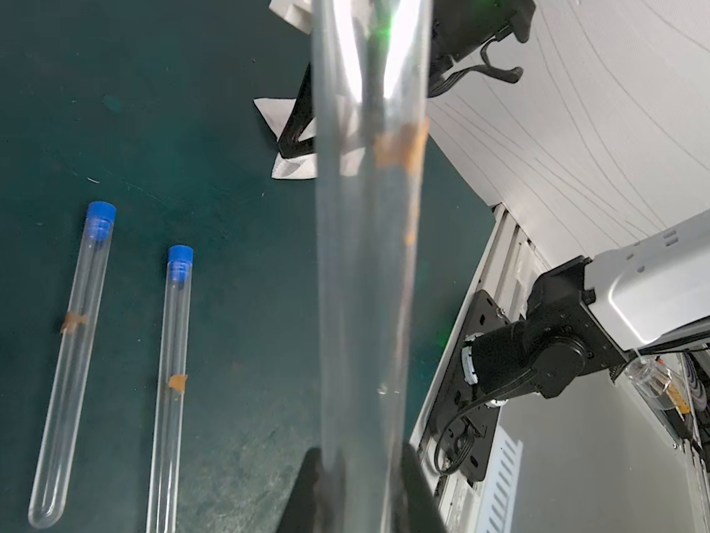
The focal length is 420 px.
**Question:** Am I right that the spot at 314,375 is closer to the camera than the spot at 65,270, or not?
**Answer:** no

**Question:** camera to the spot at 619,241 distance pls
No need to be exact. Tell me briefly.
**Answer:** The camera is 24 in from the spot at 619,241.

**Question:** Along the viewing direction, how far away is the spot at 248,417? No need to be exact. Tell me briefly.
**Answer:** The depth is 11 in.

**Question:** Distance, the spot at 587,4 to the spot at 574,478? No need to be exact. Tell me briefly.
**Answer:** Straight line: 20 in.

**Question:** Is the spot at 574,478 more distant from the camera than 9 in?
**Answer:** yes

